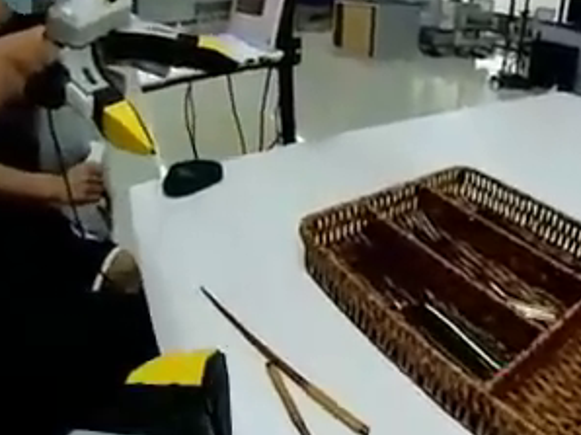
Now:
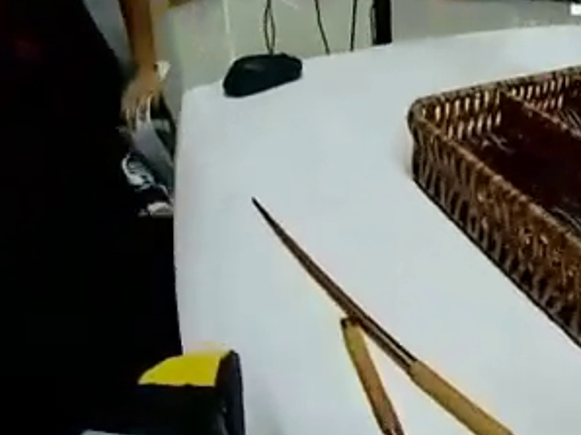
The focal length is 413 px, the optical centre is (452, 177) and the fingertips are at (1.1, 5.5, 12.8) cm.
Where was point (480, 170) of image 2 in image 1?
[341, 270]
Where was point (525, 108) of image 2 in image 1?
[379, 218]
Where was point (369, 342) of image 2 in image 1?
[283, 375]
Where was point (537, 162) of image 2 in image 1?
[391, 256]
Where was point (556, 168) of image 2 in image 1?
[403, 260]
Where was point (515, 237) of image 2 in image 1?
[364, 311]
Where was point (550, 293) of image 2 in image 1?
[386, 343]
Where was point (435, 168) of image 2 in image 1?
[318, 265]
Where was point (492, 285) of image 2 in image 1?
[354, 340]
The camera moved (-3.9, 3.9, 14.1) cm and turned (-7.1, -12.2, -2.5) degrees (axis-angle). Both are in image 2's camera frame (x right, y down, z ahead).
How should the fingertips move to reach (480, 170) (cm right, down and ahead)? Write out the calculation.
In image 1: (341, 270)
Lens distortion: too large to triangulate
Depth ≈ 22.2 cm
Right of the camera = (x - centre x) · depth / focal length = (480 - 452) · 22.2 / 413 = 1.5 cm
Down from the camera = (y - centre y) · depth / focal length = (170 - 177) · 22.2 / 413 = -0.4 cm
Offset = (right, down, depth) - fingertips = (1.5, -0.4, 22.2) - (1.1, 5.5, 12.8) = (0.4, -5.9, 9.4) cm
Is that point where the fingertips would close? no
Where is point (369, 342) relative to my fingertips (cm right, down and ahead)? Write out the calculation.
In image 1: (283, 375)
Lens distortion: too large to triangulate
Depth ≈ 18.0 cm
Right of the camera ≈ -3.9 cm
Down from the camera ≈ 7.8 cm
Offset = (right, down, depth) - fingertips = (-3.9, 7.8, 18.0) - (1.1, 5.5, 12.8) = (-5.0, 2.3, 5.2) cm
Is that point where the fingertips would close? no
